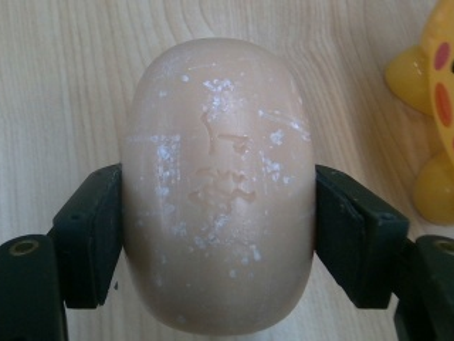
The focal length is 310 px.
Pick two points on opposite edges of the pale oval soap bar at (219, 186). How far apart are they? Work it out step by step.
Actual span ≈ 5.1 cm
Endpoints: (124, 190), (314, 183)
Span in the image = √((314 - 124)² + (190 - 183)²) = 190 px
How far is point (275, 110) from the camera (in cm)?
7.9
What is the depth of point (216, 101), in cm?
7.7
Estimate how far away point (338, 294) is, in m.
0.133
